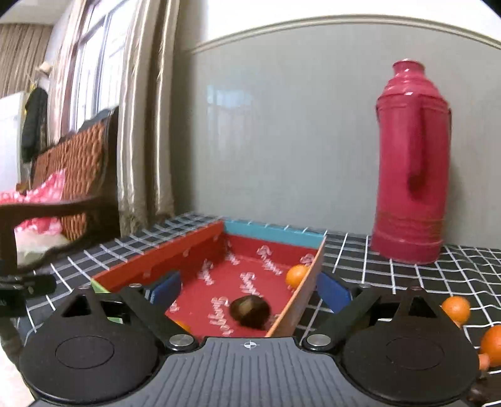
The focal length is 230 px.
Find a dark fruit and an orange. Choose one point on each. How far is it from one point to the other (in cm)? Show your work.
Dark fruit: at (251, 311), depth ≈ 20.4 cm
Orange: at (296, 273), depth ≈ 26.7 cm
Offset in the image plane ≈ 5.8 cm
Depth offset = 26.7 - 20.4 = 6.3 cm
Straight-line distance = √(offset in the image plane² + depth offset²) = √(5.8² + 6.3²) = 8.6 cm
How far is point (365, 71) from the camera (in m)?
0.42
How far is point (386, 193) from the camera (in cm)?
35.5
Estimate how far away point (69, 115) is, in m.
1.37
